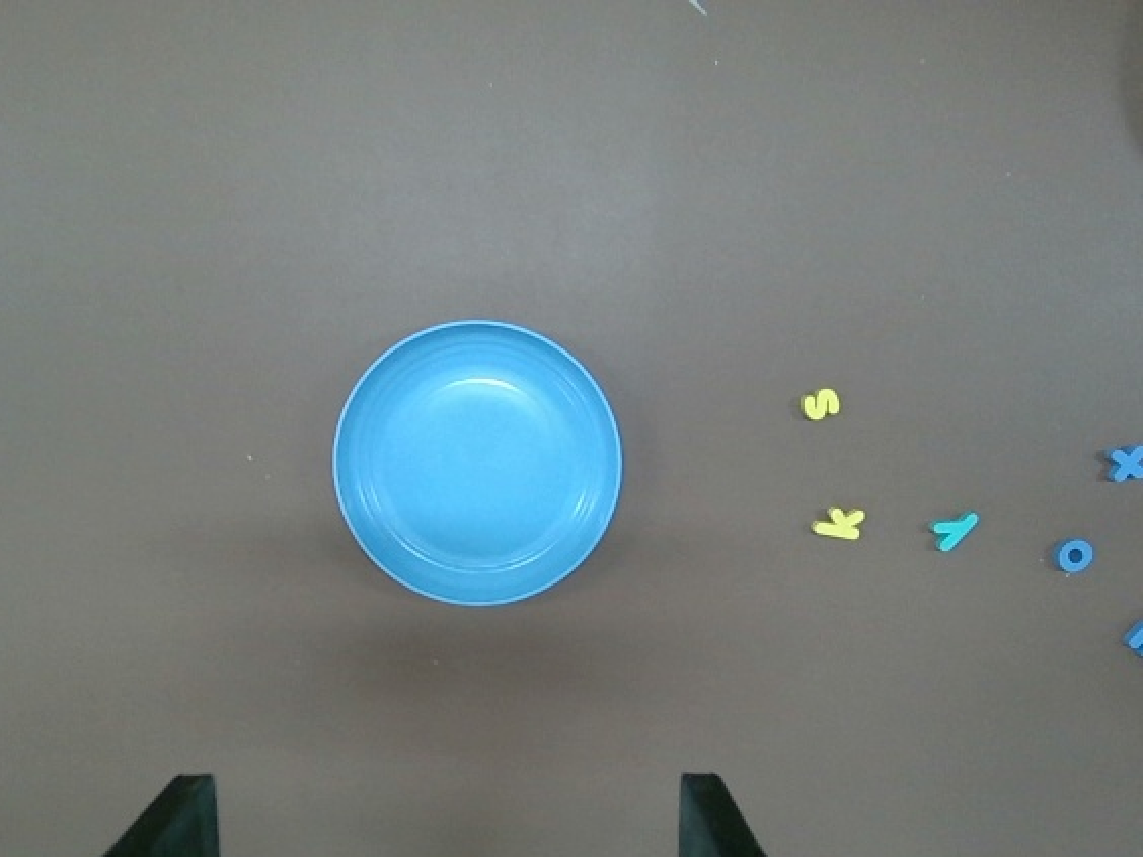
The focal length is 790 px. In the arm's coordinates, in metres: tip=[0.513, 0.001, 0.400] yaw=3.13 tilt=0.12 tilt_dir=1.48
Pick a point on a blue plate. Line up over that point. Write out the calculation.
Blue plate: at (479, 440)
Going straight down, the gripper lands at: (490, 466)
Offset right in the picture ≈ -0.007 m
Offset up in the picture ≈ 0.019 m
Picture right, in the arm's axes = (cos(yaw), sin(yaw)) = (cos(3.13), sin(3.13)) = (-1.000, 0.012)
Picture up, in the arm's axes = (-sin(yaw), cos(yaw)) = (-0.012, -1.000)
Move = offset right × picture right + offset up × picture up = -0.007 × (-1.000, 0.012) + 0.019 × (-0.012, -1.000) = (0.007, -0.019) m
Target = tip + move = (0.513, 0.001) + (0.007, -0.019) = (0.520, -0.018) m
Distance to move = √(0.007² + (-0.019)²) = 0.02025 m
Lined up to begin with (within 0.02 m)? 0.02025 ≥ 0.02, so no
